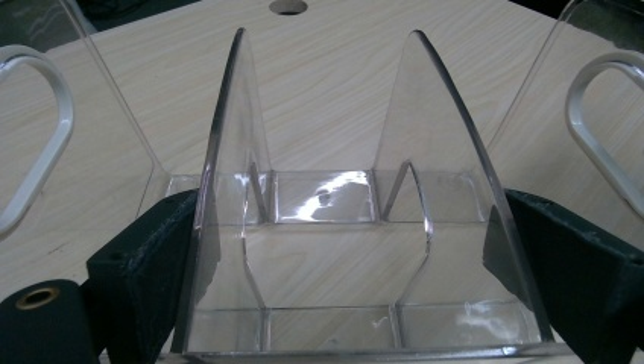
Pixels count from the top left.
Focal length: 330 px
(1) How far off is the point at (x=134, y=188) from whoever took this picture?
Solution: 246mm
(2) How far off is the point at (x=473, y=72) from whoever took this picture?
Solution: 346mm
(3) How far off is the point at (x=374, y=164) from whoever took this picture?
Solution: 262mm
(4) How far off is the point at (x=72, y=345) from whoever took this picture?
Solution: 49mm
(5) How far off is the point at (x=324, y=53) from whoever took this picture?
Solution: 360mm
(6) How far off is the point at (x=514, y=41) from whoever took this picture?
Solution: 385mm
